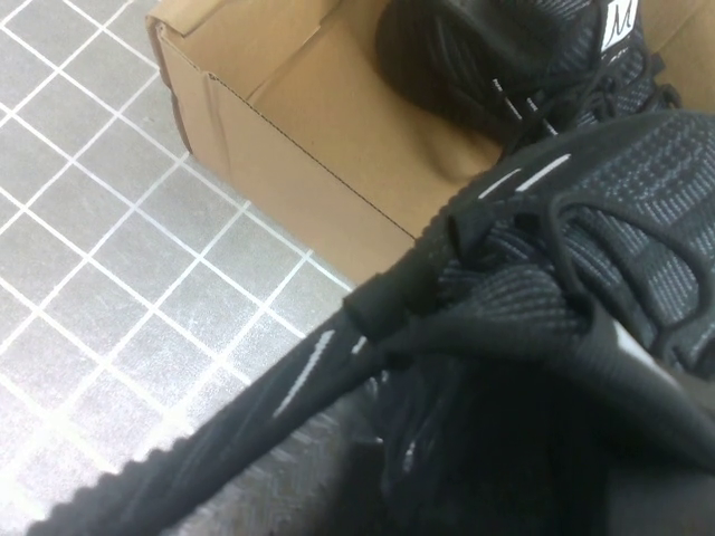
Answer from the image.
**Question:** Depth to the shoe at x=581, y=257, please.
**Answer:** 5 inches

**Question:** So how far away from us is the spot at x=460, y=48 in this picture?
**Answer:** 15 inches

**Question:** If you measured straight from the shoe at x=581, y=257 to the spot at x=460, y=48 with a ruler, what would you get?
**Answer:** 10 inches

